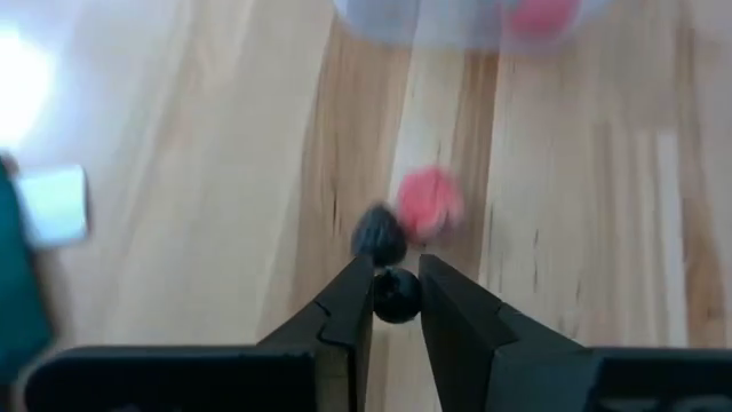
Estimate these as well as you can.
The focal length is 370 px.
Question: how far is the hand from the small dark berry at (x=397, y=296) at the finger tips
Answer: 15 millimeters.

